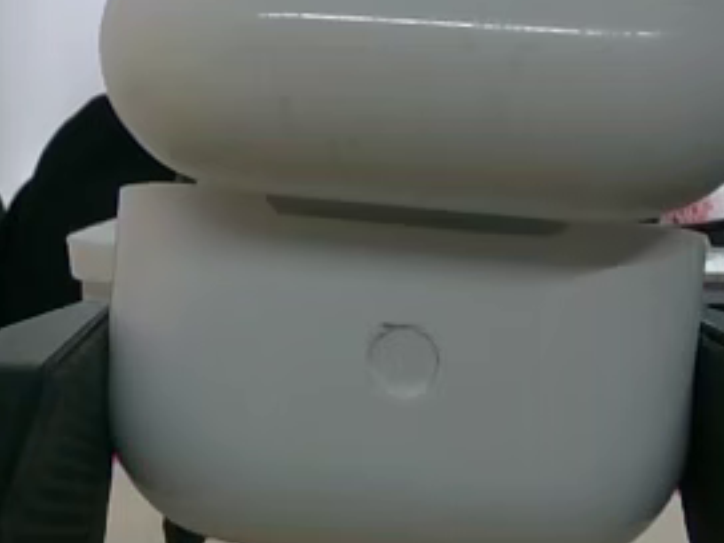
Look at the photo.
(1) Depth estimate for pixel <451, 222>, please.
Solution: I'd estimate 88mm.
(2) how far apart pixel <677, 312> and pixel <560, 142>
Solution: Best guess: 20mm.
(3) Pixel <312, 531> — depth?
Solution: Close to 88mm.
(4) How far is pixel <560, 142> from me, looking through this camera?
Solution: Maybe 77mm.
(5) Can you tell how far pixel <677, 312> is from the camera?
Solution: Roughly 87mm from the viewpoint.
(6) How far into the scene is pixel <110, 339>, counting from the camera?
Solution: 91mm, roughly.
